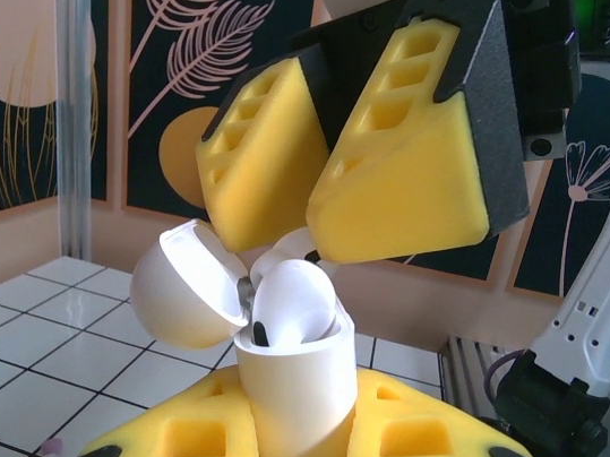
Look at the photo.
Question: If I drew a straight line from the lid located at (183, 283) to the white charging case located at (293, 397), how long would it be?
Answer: ~2.8 centimeters.

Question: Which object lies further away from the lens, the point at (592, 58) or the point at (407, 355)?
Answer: The point at (407, 355).

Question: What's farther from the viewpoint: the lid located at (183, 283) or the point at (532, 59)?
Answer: The point at (532, 59).

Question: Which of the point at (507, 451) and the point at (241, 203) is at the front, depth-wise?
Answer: The point at (507, 451).

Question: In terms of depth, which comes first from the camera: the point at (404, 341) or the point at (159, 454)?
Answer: The point at (159, 454).

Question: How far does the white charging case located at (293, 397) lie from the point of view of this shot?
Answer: ~7.6 centimeters.

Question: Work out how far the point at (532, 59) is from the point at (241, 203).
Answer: ~9.3 centimeters.

